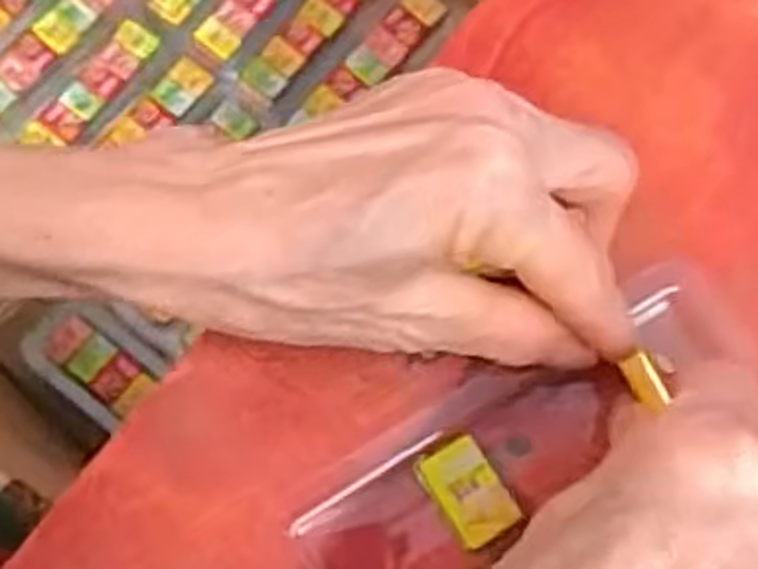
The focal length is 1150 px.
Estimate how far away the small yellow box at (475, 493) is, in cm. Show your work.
Edges: (435, 445), (501, 541)
Physical size ≈ 3.0 cm
Size in pixels = √((501 - 435)² + (541 - 445)²) = 116 px
Distance from the camera = focal length · physical size / size in pixels = 1150 · 3.0 / 116 = 29.7 cm
